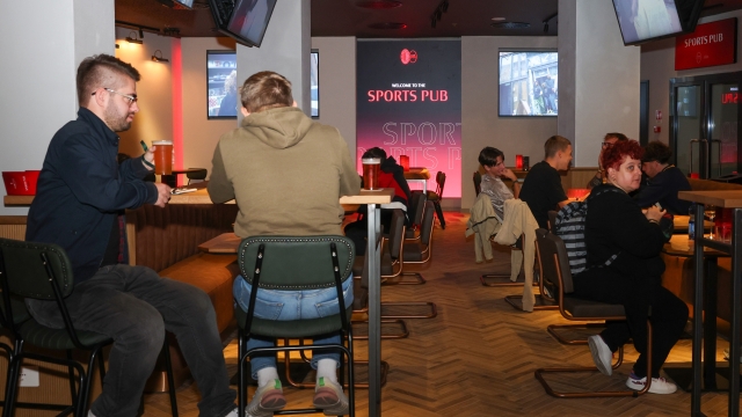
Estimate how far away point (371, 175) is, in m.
3.713
